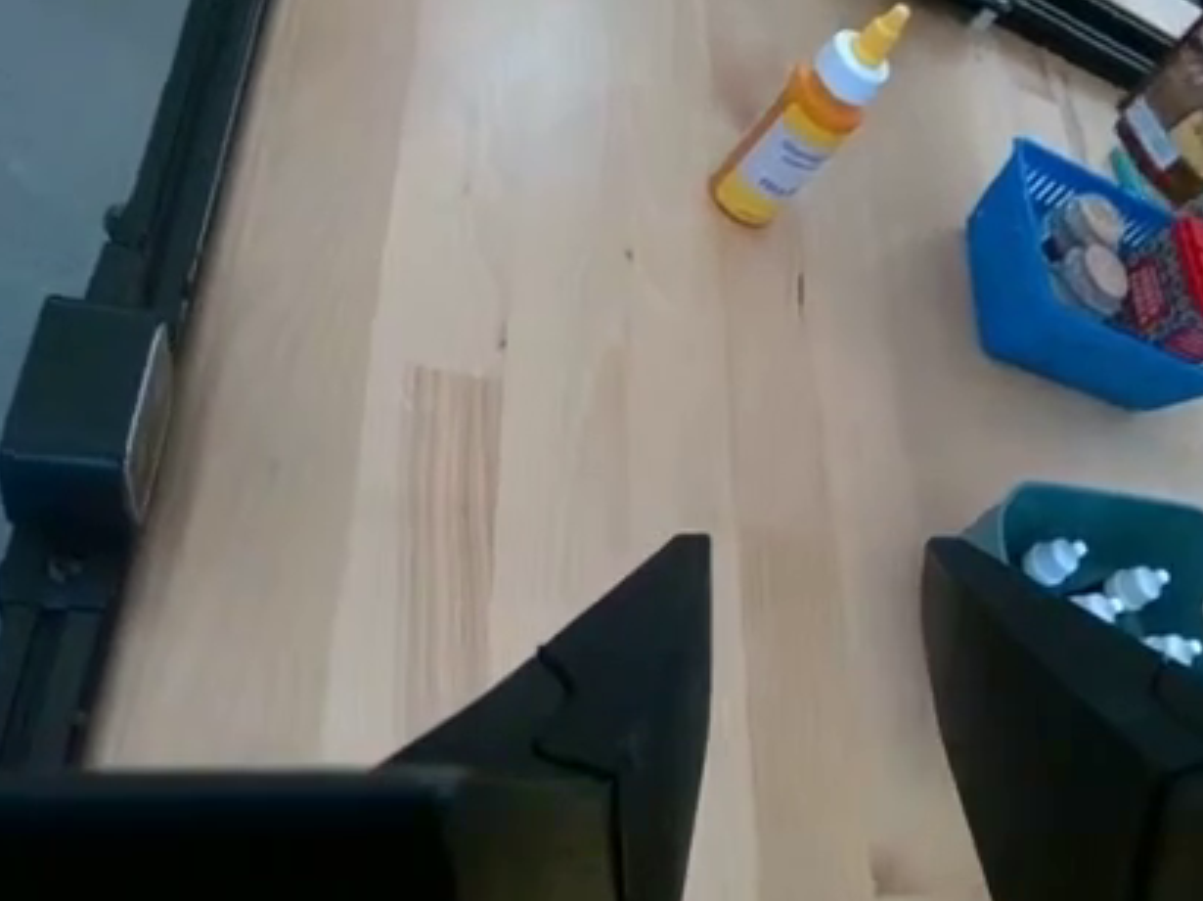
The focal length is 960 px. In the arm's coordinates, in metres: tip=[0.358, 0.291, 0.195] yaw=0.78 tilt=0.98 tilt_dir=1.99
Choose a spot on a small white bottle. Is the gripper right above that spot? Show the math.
Small white bottle: at (1051, 559)
Going straight down, the gripper lands at: (425, 814)
Gap right in the picture ≈ 0.229 m
Gap up in the picture ≈ 0.109 m
Picture right, in the arm's axes = (cos(yaw), sin(yaw)) = (cos(0.78), sin(0.78)) = (0.711, 0.703)
Picture up, in the arm's axes = (-sin(yaw), cos(yaw)) = (-0.703, 0.711)
Move = gap right × picture right + gap up × picture up = 0.229 × (0.711, 0.703) + 0.109 × (-0.703, 0.711) = (0.086, 0.238) m
Target = tip + move = (0.358, 0.291) + (0.086, 0.238) = (0.444, 0.529) m
Distance to move = √(0.086² + 0.238²) = 0.253 m
Lined up (within 0.02 m)? 0.253 ≥ 0.02, so no
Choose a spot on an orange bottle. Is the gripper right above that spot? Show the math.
Orange bottle: at (811, 118)
Going straight down, the gripper lands at: (425, 814)
Gap right in the picture ≈ 0.099 m
Gap up in the picture ≈ 0.265 m
Picture right, in the arm's axes = (cos(yaw), sin(yaw)) = (cos(0.78), sin(0.78)) = (0.711, 0.703)
Picture up, in the arm's axes = (-sin(yaw), cos(yaw)) = (-0.703, 0.711)
Move = gap right × picture right + gap up × picture up = 0.099 × (0.711, 0.703) + 0.265 × (-0.703, 0.711) = (-0.116, 0.258) m
Target = tip + move = (0.358, 0.291) + (-0.116, 0.258) = (0.242, 0.549) m
Distance to move = √((-0.116)² + 0.258²) = 0.283 m
Lined up (within 0.02 m)? 0.283 ≥ 0.02, so no
